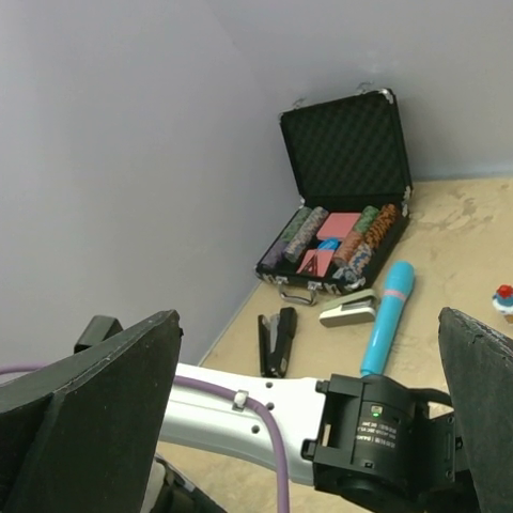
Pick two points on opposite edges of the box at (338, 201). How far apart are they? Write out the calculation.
Actual size ≈ 37.3 cm
Endpoints: (324, 292), (356, 95)
Apparent size = √((356 − 324)² + (292 − 95)²) = 200 px
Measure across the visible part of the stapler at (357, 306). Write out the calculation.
Actual size ≈ 10.0 cm
Endpoints: (321, 313), (377, 303)
Apparent size = √((377 − 321)² + (313 − 303)²) = 57 px
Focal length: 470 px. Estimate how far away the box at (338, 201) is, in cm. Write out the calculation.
Depth = focal length × actual size / apparent size = 470 × 37.3 / 200 = 87.7 cm
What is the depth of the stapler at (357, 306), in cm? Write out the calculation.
Depth = focal length × actual size / apparent size = 470 × 10.0 / 57 = 82.5 cm
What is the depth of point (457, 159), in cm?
89.8
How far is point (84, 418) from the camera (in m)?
0.086
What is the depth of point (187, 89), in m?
0.921
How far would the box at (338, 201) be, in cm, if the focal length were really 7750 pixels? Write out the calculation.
Depth = focal length × actual size / apparent size = 7750 × 37.3 / 200 = 1445.4 cm
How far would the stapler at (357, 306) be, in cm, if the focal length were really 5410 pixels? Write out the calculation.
Depth = focal length × actual size / apparent size = 5410 × 10.0 / 57 = 949.1 cm
